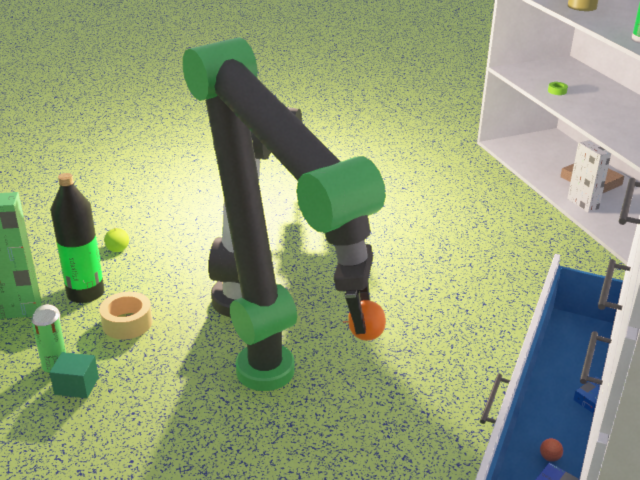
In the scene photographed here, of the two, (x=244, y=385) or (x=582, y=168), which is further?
(x=582, y=168)

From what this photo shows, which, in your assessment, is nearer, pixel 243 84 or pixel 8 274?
pixel 243 84

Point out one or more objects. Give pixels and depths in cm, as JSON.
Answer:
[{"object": "box", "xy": [74, 375], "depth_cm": 163.8}, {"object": "can", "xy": [48, 337], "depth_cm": 167.4}]

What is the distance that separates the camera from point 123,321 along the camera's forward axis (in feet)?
5.906

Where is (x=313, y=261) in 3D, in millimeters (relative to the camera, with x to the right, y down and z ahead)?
(-16, 54, 2085)

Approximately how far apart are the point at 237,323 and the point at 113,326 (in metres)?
0.327

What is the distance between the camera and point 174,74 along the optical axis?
310.7 cm

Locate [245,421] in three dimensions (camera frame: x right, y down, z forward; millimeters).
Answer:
(-145, 354, 1621)

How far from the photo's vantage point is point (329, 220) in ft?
3.974

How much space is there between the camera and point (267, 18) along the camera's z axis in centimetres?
366.2

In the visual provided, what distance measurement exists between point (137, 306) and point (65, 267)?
18.5cm

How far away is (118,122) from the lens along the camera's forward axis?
9.029 ft

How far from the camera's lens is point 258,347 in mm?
1659

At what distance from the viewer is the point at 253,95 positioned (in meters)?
1.369

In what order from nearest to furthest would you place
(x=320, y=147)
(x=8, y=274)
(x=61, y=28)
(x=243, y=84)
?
1. (x=320, y=147)
2. (x=243, y=84)
3. (x=8, y=274)
4. (x=61, y=28)

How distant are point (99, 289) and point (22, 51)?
5.685ft

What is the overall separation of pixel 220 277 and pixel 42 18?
89.98 inches

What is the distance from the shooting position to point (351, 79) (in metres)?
3.085
